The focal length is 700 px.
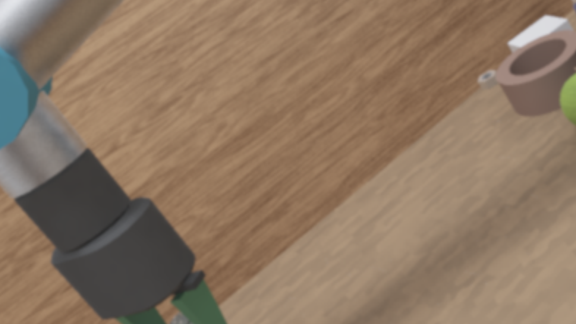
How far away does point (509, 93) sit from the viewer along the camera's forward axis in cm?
79.8

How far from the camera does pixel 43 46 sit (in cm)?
45.9

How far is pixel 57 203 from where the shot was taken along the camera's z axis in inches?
19.23

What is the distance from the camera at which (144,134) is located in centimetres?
114.7

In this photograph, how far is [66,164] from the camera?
48.8 cm

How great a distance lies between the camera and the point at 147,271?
50.1 cm
